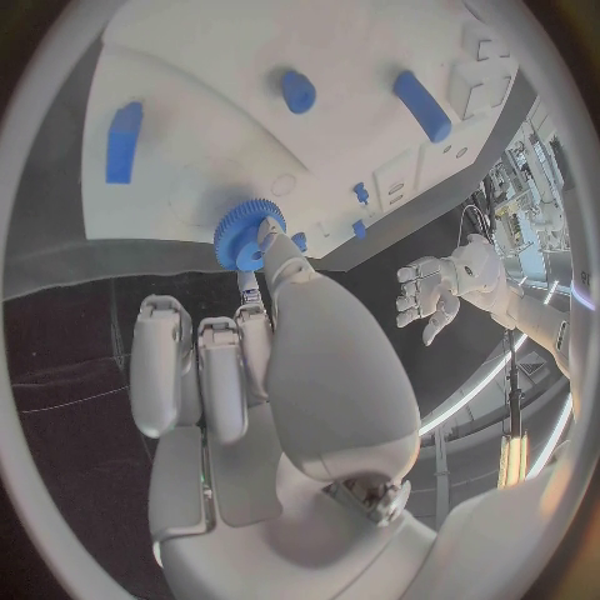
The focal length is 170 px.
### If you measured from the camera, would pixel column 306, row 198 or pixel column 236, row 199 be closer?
pixel column 236, row 199

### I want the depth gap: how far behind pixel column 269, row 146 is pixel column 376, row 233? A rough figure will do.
about 295mm

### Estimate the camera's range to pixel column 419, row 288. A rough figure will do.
about 258mm

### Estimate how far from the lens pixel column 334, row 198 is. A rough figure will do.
about 184mm

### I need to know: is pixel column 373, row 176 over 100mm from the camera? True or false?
true

